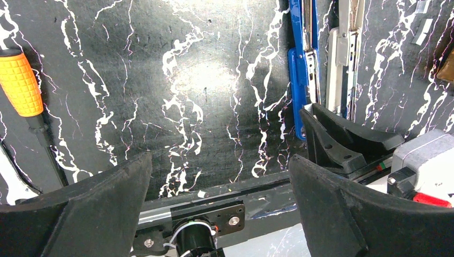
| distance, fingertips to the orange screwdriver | 21.4 cm |
